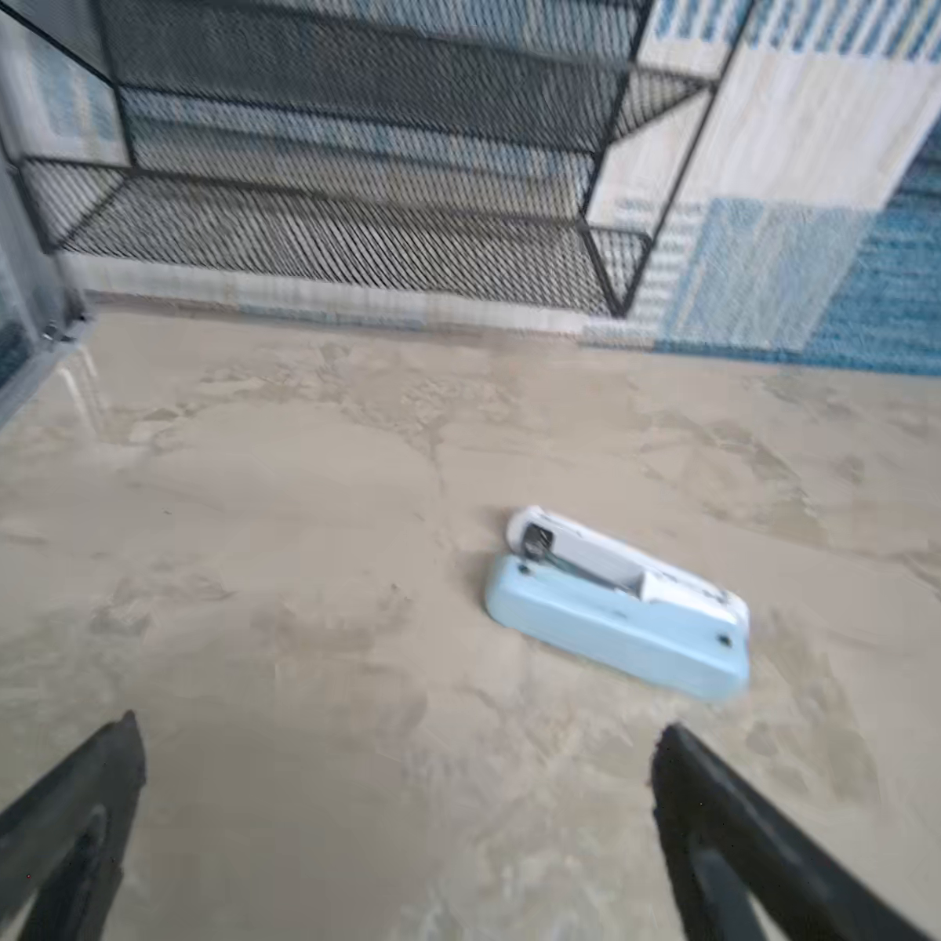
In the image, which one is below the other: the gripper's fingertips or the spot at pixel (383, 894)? the spot at pixel (383, 894)
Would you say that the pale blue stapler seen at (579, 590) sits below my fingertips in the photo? no
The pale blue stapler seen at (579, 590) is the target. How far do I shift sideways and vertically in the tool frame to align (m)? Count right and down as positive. [0.078, 0.057]
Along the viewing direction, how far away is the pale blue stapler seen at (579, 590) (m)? 0.219
